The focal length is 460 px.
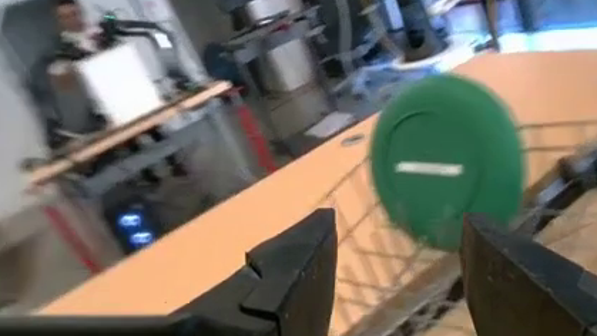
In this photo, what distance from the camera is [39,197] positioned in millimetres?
2716

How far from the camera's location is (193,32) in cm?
430.0

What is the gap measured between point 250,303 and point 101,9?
143.35 inches

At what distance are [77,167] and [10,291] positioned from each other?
46.67 inches

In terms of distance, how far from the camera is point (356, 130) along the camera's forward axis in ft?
4.25

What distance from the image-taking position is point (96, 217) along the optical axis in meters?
2.62

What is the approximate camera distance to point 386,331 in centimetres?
61.0

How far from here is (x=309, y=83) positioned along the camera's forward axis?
3928mm

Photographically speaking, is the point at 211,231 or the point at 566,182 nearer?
the point at 566,182

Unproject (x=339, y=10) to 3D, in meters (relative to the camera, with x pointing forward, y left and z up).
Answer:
(3.486, -0.321, 1.207)

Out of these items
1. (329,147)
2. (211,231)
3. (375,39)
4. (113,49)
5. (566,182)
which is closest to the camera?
(566,182)

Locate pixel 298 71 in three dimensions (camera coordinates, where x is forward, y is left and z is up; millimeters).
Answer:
(3876, -10, 807)

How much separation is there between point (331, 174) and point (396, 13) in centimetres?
140.7

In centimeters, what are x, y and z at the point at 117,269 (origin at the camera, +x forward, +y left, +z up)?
(114.6, 42.0, -23.9)

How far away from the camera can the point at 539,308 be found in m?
0.07

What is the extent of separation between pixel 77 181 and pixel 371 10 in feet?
7.61

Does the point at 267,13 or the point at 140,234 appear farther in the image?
the point at 267,13

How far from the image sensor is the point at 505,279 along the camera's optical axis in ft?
0.26

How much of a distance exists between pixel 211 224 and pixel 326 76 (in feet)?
8.89

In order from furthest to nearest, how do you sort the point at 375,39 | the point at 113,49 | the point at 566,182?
the point at 375,39 → the point at 113,49 → the point at 566,182

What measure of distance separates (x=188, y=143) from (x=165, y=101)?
1.205ft

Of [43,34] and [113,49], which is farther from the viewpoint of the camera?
[43,34]

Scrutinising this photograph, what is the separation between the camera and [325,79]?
11.993 ft
